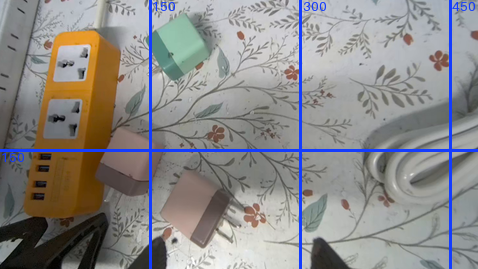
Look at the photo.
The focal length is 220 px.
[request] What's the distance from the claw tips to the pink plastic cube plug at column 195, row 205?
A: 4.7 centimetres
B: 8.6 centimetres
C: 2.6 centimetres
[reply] B: 8.6 centimetres
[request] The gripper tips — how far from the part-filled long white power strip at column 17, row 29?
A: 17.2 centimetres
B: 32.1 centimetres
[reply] B: 32.1 centimetres
